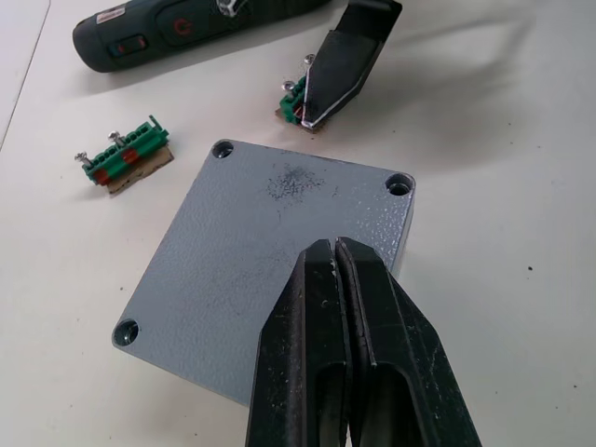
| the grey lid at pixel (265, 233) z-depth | 11.4 centimetres. |
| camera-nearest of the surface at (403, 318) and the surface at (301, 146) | The surface at (403, 318). |
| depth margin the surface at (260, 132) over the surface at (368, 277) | 13.3 centimetres. |
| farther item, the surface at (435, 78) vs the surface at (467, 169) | The surface at (435, 78). |
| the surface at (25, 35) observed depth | 31.7 centimetres. |
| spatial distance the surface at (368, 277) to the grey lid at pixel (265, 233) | 4.7 centimetres. |
